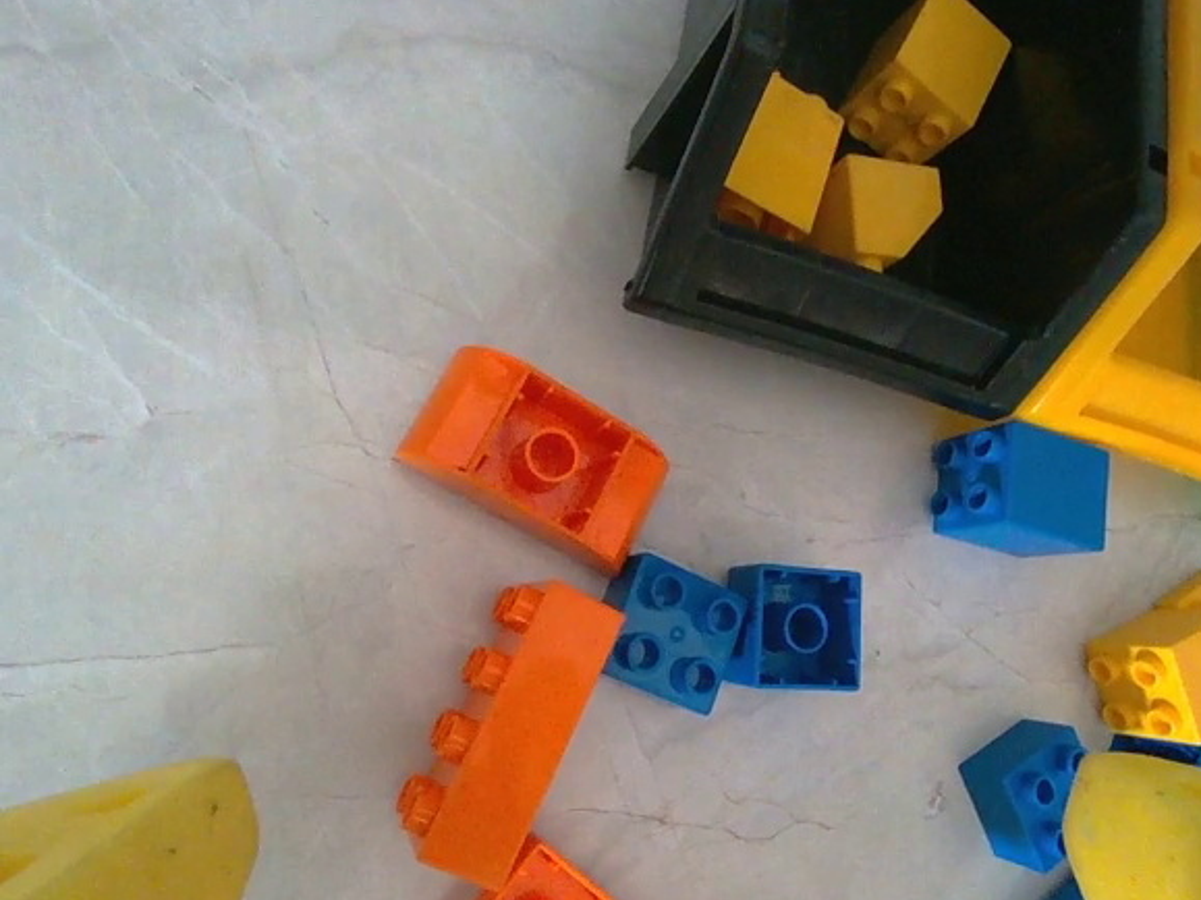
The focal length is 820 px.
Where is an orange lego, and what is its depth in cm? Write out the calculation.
Position in the image: (500, 432)
Endpoints: (432, 395), (645, 511)
Apparent size = √((645 − 432)² + (511 − 395)²) = 243 px
Physical size ≈ 5.8 cm
Distance = focal length × physical size ÷ apparent size = 820 × 5.8 ÷ 243 = 19.6 cm
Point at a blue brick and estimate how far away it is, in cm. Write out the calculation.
Position in the image: (799, 643)
Endpoints: (793, 687), (795, 566)
Apparent size = √((795 − 793)² + (687 − 566)²) = 121 px
Physical size ≈ 3.2 cm
Distance = focal length × physical size ÷ apparent size = 820 × 3.2 ÷ 121 = 21.7 cm
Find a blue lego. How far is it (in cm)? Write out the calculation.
Position in the image: (1021, 490)
Endpoints: (939, 486), (1107, 493)
Apparent size = √((1107 − 939)² + (493 − 486)²) = 168 px
Physical size ≈ 4.8 cm
Distance = focal length × physical size ÷ apparent size = 820 × 4.8 ÷ 168 = 23.4 cm
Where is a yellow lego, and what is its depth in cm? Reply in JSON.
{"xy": [919, 94], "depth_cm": 24.2}
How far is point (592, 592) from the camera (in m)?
0.21
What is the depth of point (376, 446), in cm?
20.0
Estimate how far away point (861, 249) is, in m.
0.22
